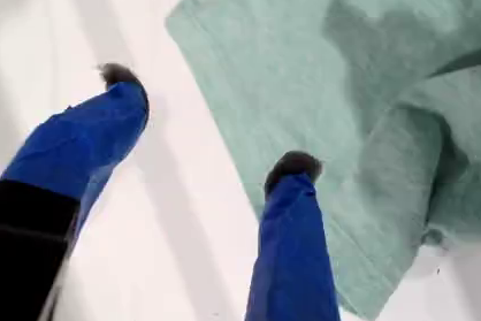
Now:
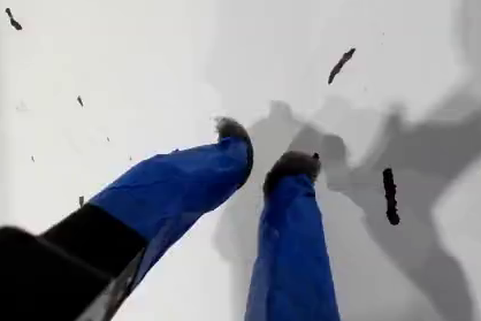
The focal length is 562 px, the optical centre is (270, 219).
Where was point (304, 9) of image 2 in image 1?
out of view
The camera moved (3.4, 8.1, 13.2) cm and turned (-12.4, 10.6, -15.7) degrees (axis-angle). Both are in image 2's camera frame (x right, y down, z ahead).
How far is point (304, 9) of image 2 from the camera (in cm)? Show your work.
Same point in image 1: out of view, so can't triangulate
Depth by eye ≈ 17.0 cm
